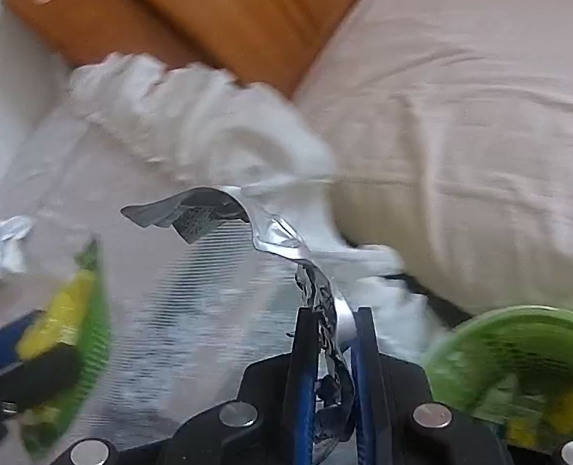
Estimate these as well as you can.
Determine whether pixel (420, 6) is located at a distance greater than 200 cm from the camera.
no
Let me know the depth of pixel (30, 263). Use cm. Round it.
48 cm
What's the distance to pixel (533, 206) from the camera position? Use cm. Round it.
51 cm
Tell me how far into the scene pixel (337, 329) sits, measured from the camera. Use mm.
116 mm
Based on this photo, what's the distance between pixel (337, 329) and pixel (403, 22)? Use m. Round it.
0.79 m
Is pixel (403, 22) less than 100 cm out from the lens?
yes
